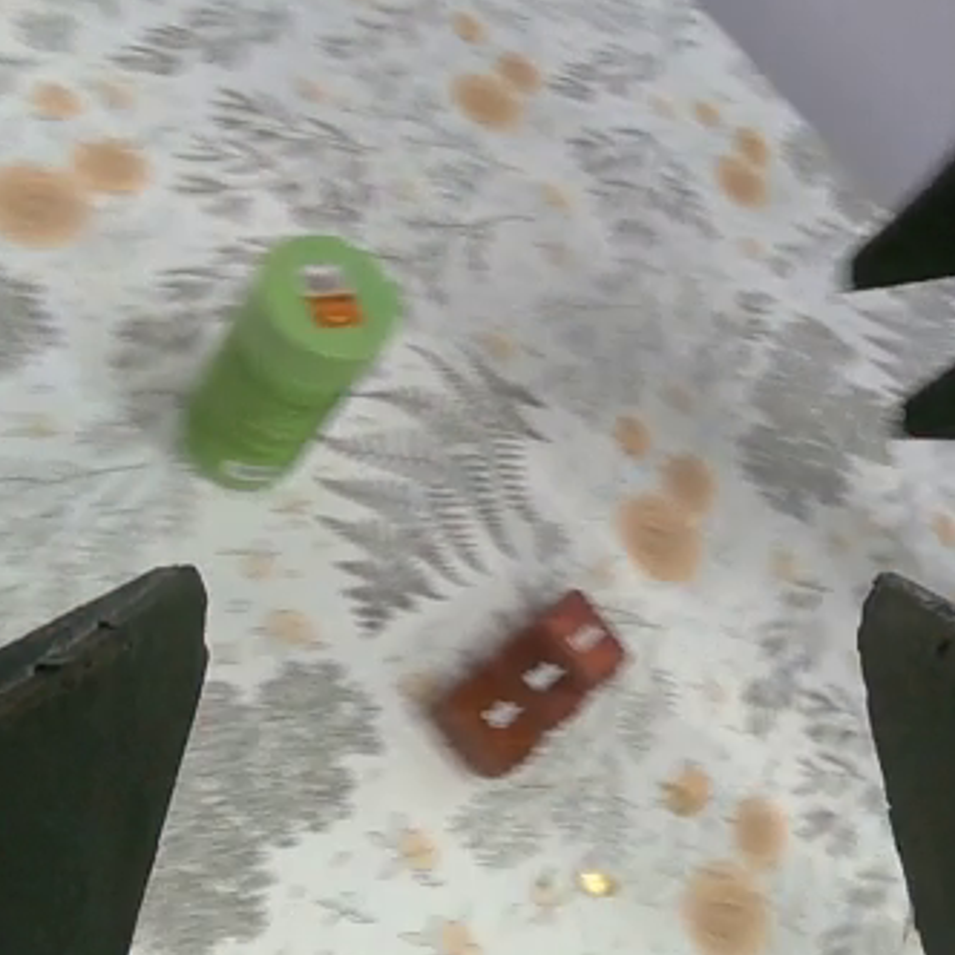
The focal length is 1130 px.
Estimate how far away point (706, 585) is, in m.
0.548
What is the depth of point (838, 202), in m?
0.764
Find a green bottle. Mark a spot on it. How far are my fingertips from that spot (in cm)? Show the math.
Where the fingertips would meet: at (524, 599), depth ≈ 14.9 cm
Green bottle: at (320, 312), depth ≈ 37.2 cm
Forward = object depth - fingertip depth = 37.2 - 14.9 = 22.3 cm
Right of the fingertips ≈ -7.0 cm
Down from the fingertips ≈ -6.6 cm
Total distance = √(forward² + right² + down²) = √(22.3² + (-7.0)² + (-6.6)²) = 24.3 cm
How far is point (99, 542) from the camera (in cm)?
40.9
